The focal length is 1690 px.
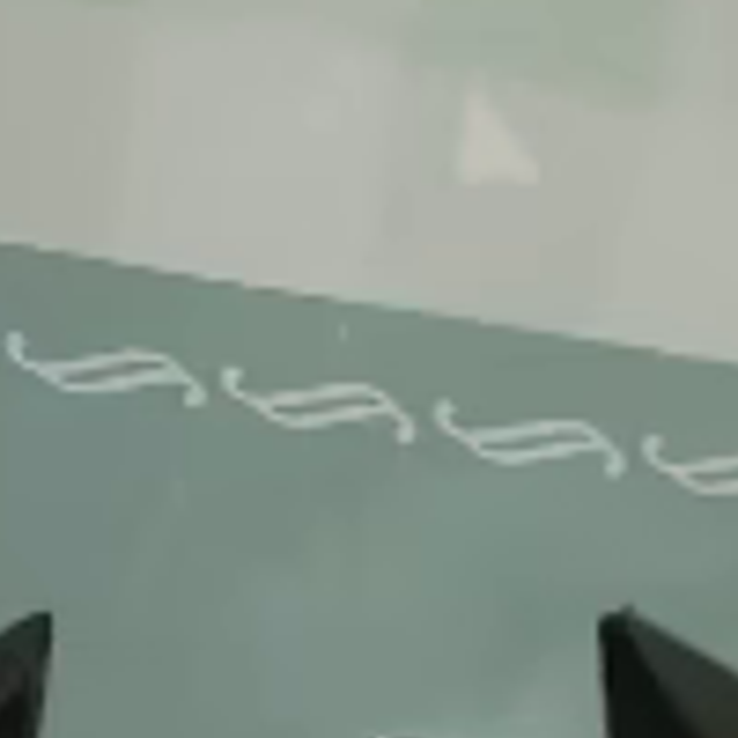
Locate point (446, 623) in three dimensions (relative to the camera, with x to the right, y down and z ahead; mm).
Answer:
(14, 45, 302)

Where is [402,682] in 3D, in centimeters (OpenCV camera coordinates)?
(0.6, 5.7, 30.7)

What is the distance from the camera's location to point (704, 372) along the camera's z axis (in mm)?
282

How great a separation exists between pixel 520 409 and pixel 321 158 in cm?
5.5

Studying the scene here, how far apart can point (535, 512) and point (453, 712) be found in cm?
4.3

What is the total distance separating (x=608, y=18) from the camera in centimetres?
25.8

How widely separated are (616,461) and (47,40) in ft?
0.384

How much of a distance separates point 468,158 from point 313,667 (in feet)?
0.324

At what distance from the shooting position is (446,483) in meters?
0.291

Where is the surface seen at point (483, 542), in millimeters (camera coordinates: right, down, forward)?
(20, 30, 296)

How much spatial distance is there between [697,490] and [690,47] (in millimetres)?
77

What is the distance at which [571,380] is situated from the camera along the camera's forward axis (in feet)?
0.928

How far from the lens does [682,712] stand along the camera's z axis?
6.62 inches

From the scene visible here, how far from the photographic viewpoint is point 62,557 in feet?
0.970

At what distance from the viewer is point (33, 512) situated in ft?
0.959

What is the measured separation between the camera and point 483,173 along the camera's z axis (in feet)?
0.879

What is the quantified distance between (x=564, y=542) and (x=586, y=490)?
11mm

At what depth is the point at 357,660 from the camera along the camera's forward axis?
0.305 meters
